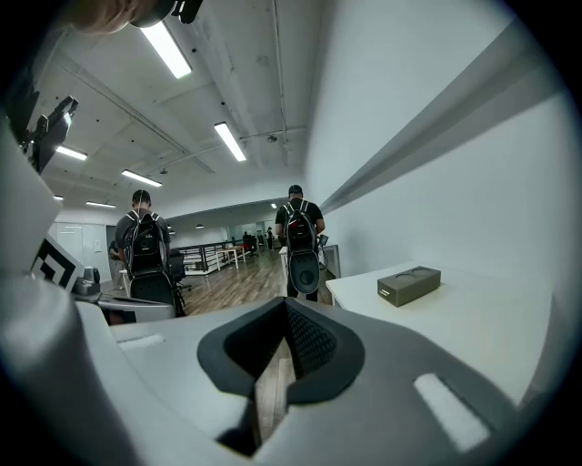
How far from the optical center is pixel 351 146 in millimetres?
1030

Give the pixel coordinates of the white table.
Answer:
(472, 319)

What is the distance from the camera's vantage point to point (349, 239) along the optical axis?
179.9cm

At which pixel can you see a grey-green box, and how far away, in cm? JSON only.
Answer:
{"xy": [410, 284], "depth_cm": 36.1}

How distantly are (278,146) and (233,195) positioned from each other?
2.044 meters

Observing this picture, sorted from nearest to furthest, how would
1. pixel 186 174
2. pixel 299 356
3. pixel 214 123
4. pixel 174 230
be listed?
pixel 299 356
pixel 214 123
pixel 186 174
pixel 174 230

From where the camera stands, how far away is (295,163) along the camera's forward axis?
403.1 centimetres

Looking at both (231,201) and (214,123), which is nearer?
(214,123)

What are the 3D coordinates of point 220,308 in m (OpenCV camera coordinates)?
(-1.115, 1.293, 1.953)

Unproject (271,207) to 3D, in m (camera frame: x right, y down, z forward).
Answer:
(-0.589, -0.827, 4.752)

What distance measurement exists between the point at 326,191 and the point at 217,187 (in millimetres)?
3652

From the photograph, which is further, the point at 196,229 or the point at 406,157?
the point at 196,229

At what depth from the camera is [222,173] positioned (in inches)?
160.20

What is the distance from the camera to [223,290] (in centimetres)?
274.9

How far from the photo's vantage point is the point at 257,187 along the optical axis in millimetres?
4147

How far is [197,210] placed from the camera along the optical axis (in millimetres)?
4163

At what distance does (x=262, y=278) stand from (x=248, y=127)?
3502mm

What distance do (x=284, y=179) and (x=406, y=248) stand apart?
389.7cm

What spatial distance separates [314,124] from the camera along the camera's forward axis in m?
1.932
